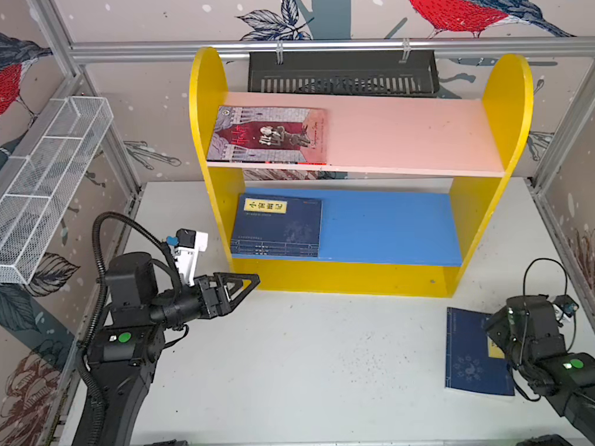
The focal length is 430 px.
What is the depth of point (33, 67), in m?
0.86
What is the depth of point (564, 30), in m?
0.94
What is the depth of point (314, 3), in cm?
90.4
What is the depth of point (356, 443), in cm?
80.8
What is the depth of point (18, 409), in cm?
80.2
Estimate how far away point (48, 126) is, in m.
0.84
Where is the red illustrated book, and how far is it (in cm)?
(242, 133), 73.3 cm
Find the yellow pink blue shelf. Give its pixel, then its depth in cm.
(407, 184), 121.4 cm
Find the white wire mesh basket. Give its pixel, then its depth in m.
(17, 236), 0.722 m
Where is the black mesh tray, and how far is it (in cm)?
(301, 73), 97.4 cm
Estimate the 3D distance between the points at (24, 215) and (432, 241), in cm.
78.2
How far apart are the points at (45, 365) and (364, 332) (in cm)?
67.0
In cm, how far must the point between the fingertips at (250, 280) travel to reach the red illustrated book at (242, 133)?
25.3
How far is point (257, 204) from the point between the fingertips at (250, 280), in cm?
24.7
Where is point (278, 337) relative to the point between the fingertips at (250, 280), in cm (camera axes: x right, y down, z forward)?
3.3, 15.2, 19.5
